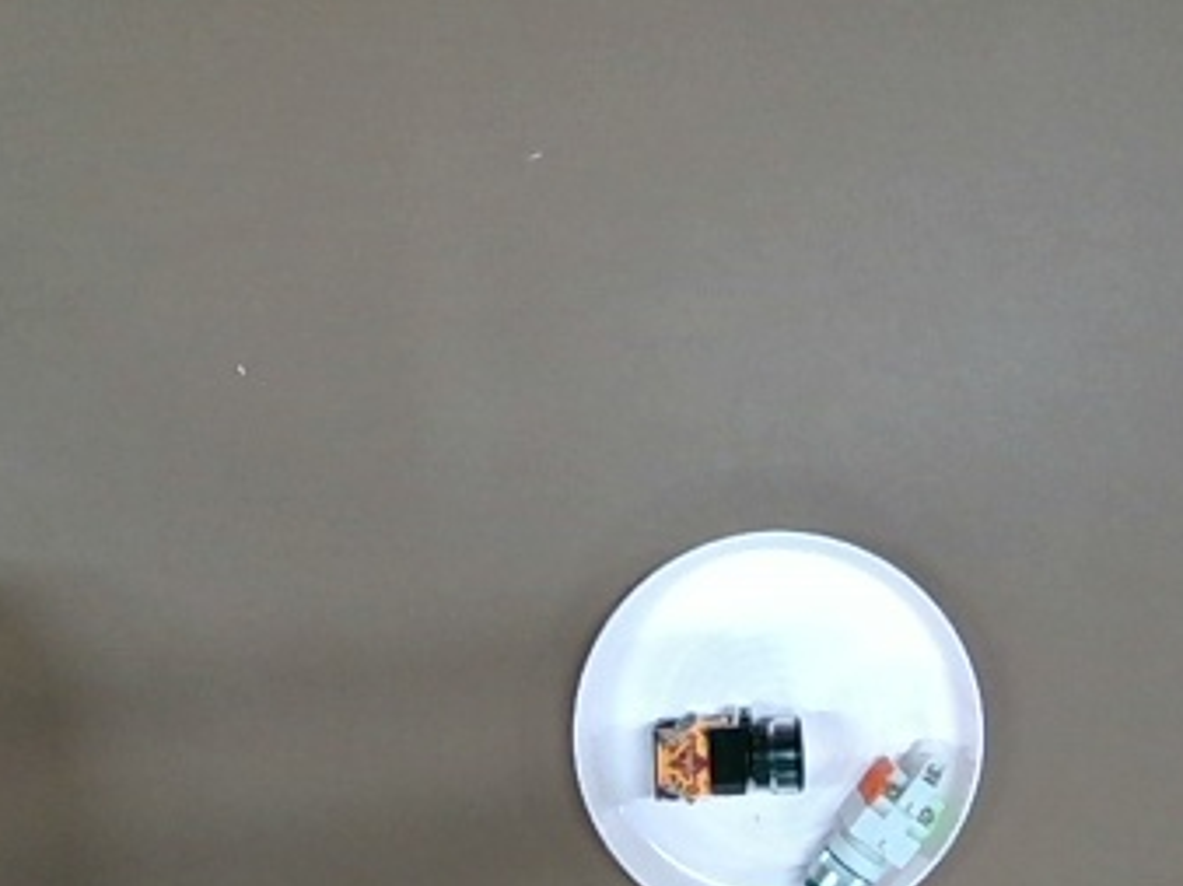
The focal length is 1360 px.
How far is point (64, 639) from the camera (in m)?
0.635
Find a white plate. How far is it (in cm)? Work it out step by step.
Position in the image: (806, 625)
Opposite edges: (575, 735), (981, 735)
Size in pixels = 981 - 575 = 406 px
True size: about 18.4 cm
Distance from the camera = focal length * true size / size in pixels = 1360 * 18.4 / 406 = 61.6 cm
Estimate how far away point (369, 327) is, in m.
0.626
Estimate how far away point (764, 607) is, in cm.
62.2
